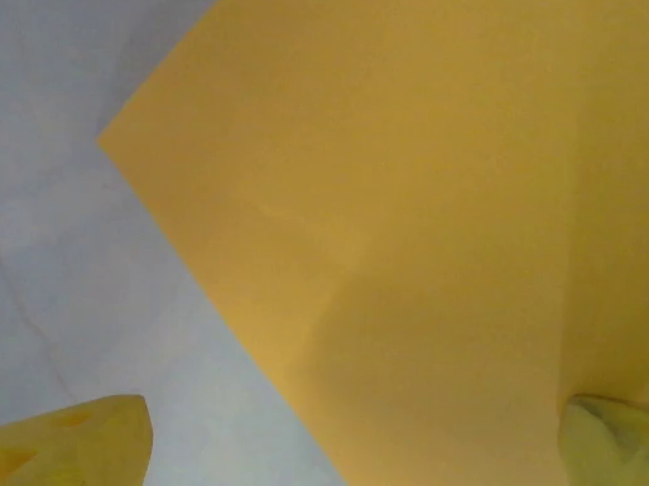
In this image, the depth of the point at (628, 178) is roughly seven centimetres.
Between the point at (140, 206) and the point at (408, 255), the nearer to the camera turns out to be the point at (408, 255).
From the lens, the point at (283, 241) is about ten centimetres away.
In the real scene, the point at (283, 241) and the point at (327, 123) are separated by three centimetres, point to point.
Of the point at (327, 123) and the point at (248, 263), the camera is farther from the point at (248, 263).
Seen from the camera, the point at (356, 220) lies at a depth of nine centimetres.
